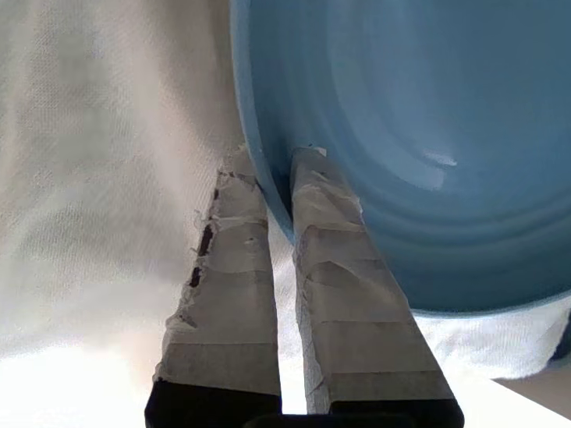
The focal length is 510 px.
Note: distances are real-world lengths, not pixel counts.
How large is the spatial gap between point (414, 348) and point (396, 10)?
0.110 metres

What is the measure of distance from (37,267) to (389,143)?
0.118 meters

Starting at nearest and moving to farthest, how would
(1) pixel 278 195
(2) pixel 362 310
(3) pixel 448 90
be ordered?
1. (2) pixel 362 310
2. (1) pixel 278 195
3. (3) pixel 448 90

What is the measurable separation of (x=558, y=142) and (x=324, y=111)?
101 mm

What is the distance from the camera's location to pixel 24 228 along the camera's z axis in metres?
0.117

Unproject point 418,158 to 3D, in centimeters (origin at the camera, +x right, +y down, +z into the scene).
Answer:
(4.6, -2.0, 18.3)

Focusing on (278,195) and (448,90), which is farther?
(448,90)

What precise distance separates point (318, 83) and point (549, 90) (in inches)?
3.67

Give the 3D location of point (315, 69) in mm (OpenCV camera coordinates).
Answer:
(9, -43, 151)

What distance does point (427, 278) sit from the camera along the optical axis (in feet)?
0.625

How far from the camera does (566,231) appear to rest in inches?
8.38

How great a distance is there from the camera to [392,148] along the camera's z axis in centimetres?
17.8

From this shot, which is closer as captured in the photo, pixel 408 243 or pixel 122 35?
pixel 122 35

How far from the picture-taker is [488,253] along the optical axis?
0.666 feet

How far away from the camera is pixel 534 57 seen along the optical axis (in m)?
0.183

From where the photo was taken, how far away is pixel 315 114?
157 mm

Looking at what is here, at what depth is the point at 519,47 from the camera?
7.05 inches
